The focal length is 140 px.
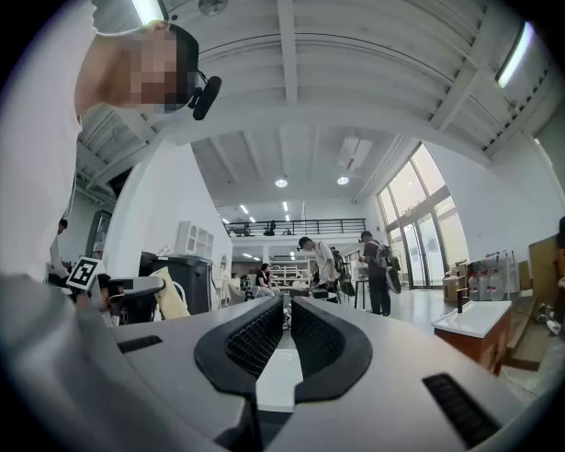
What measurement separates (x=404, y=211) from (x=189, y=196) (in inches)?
258.92

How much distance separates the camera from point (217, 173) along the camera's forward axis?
20.430 ft

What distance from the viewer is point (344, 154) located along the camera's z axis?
4646 mm

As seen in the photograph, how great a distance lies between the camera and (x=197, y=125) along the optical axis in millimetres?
1184

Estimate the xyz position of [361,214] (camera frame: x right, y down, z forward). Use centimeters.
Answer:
(405.9, -60.4, 652.2)

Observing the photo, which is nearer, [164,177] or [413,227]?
[164,177]

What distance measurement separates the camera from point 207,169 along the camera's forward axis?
5952 mm

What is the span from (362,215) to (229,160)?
23.079ft

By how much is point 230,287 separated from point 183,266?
2.711 feet

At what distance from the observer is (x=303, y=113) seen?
1135mm

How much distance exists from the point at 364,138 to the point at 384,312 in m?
5.492

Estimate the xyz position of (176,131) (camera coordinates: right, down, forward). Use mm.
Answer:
(-1218, -1080, 1201)

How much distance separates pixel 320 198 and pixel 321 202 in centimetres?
27.3

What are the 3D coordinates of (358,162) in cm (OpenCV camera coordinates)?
(301.8, -256.6, 482.0)

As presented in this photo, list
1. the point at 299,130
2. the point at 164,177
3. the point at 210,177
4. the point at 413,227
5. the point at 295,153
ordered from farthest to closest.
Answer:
the point at 210,177 → the point at 295,153 → the point at 299,130 → the point at 413,227 → the point at 164,177

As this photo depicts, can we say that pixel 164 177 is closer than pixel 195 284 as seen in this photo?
No

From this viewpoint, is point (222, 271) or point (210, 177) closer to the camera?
point (222, 271)

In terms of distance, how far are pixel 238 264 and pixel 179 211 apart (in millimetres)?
4730

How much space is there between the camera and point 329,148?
5.004m

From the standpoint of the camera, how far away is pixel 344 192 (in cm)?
679.4

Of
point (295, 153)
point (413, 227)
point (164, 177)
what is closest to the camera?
point (164, 177)

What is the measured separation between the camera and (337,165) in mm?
5675

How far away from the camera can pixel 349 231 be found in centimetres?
627.6
